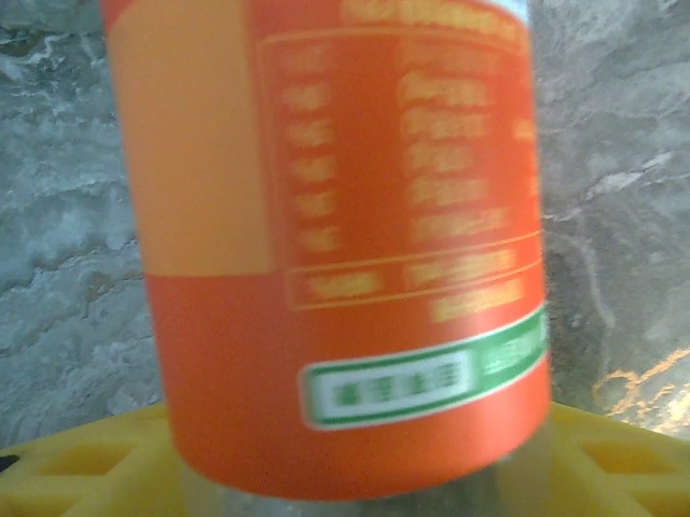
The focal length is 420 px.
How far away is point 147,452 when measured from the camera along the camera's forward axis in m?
0.065

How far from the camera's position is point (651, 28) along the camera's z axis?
0.082 meters

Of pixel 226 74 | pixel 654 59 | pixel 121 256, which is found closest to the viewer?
pixel 226 74

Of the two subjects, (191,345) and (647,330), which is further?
(647,330)

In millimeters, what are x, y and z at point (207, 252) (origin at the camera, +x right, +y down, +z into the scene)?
(-17, -1, 52)

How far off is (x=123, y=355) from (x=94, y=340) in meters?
0.011

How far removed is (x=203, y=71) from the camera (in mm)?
49

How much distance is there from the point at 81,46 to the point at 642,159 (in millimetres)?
141

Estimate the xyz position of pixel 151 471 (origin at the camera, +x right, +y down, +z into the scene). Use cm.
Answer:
(-3.0, 3.3, 6.4)

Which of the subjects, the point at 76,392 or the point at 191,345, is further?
the point at 76,392

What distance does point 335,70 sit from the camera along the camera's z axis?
4.7 centimetres

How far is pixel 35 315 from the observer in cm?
12.4

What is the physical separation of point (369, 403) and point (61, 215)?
0.113 metres

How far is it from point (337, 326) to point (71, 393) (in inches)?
4.46

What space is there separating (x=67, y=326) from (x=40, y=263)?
0.020 m

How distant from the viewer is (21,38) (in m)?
0.119

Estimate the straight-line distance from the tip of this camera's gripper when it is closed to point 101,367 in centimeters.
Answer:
7.7

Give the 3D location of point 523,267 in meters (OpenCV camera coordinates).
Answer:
(0.023, 0.001, 0.057)

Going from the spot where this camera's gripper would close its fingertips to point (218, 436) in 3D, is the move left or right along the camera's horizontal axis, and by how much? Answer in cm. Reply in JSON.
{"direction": "left", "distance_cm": 1.9}

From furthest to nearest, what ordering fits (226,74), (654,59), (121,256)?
(121,256) > (654,59) > (226,74)

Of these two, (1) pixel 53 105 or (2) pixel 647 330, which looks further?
(1) pixel 53 105

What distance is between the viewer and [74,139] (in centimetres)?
11.7

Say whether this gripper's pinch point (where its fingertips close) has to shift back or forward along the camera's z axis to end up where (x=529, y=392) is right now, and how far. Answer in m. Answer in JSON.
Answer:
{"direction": "back", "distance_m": 0.033}

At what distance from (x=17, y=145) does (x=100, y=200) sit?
1.31 inches

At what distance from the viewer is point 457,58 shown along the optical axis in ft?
0.165

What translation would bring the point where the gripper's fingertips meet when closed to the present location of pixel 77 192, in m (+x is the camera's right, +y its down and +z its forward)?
(-0.078, -0.054, 0.025)

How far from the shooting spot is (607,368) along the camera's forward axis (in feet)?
0.287
